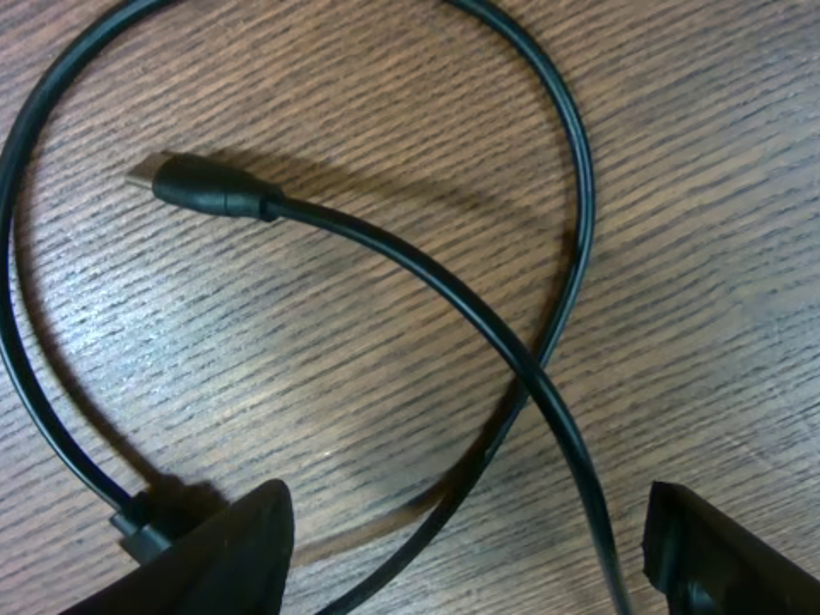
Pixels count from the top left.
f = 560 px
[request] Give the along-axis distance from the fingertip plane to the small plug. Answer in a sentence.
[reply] I'd say 2.4 cm.
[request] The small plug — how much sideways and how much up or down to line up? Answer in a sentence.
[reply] Shift it 5.0 cm to the left and 5.1 cm up.
